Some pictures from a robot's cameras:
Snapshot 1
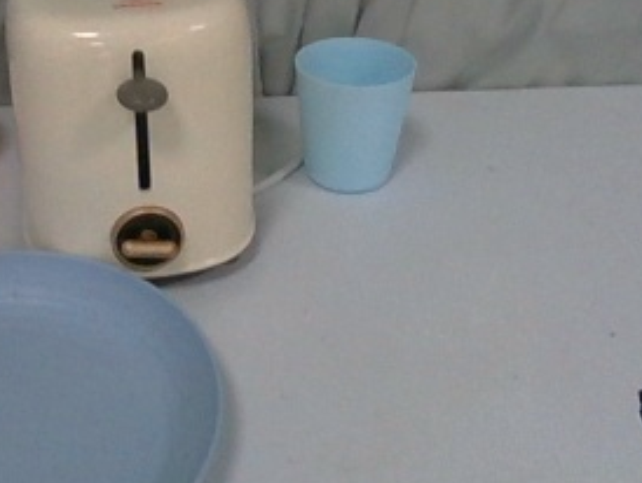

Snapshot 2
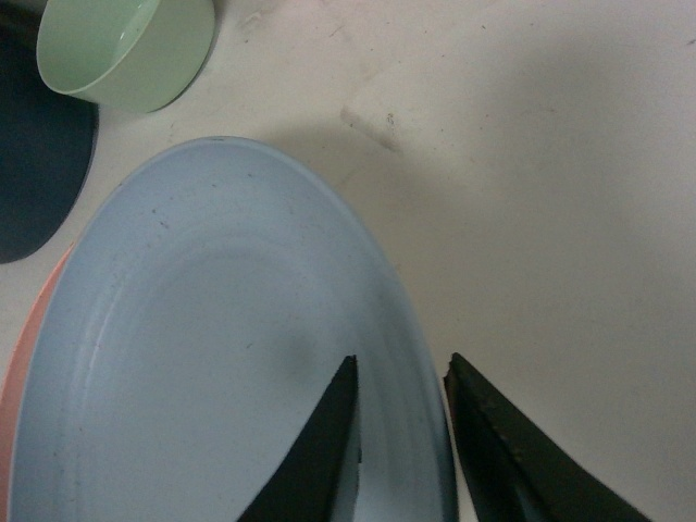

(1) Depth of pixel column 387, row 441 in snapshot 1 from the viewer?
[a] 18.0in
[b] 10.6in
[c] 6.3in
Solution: a
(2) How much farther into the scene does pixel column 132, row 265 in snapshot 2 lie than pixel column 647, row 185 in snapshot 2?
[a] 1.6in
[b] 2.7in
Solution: a
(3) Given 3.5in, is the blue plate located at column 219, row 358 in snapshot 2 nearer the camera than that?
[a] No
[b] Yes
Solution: a
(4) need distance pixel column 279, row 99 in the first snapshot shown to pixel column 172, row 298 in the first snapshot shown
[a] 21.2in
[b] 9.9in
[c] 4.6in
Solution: b
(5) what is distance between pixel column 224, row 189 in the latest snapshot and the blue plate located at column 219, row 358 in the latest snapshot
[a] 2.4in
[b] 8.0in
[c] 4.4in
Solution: a
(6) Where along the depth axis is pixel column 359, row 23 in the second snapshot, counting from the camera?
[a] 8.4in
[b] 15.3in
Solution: a
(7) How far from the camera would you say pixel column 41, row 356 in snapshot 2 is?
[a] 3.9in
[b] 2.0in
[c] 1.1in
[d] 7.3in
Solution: d
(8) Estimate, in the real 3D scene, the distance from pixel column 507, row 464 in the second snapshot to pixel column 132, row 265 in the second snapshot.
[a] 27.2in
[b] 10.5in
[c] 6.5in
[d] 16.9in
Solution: c
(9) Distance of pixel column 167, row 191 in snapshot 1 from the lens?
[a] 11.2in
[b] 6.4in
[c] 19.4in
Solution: c
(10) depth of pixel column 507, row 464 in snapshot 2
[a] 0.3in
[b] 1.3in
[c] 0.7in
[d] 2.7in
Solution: d
